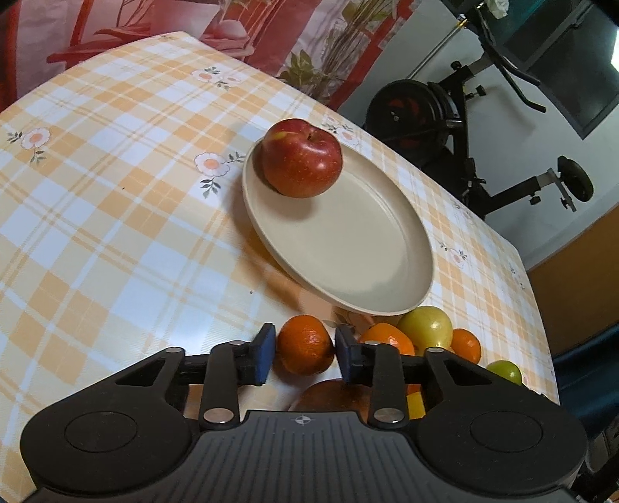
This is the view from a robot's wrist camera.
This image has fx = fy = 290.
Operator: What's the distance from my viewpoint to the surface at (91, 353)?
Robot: ~11.5 centimetres
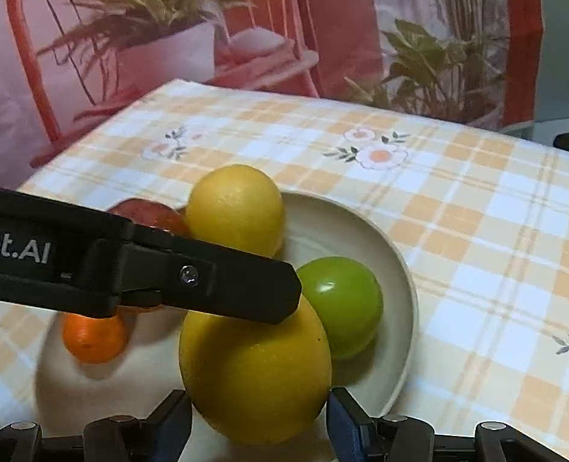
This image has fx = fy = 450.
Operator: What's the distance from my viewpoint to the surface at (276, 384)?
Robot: ~12.1 centimetres
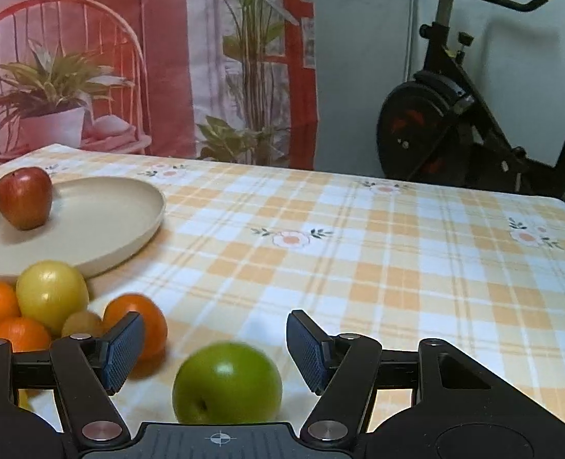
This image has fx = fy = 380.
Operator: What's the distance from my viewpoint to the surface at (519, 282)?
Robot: ~26.2 centimetres
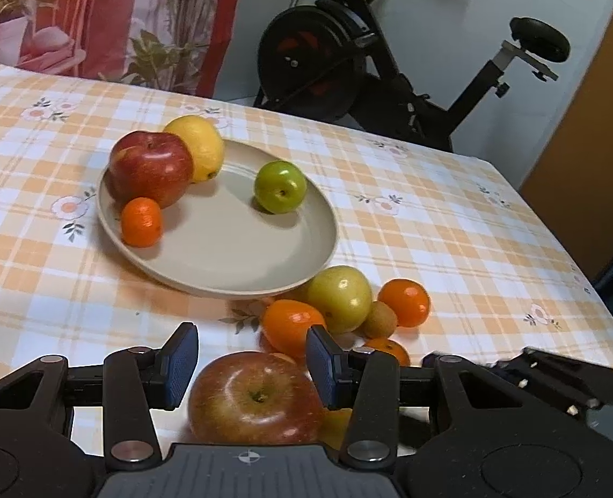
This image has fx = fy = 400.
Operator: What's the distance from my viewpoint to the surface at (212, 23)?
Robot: ~90.2 centimetres
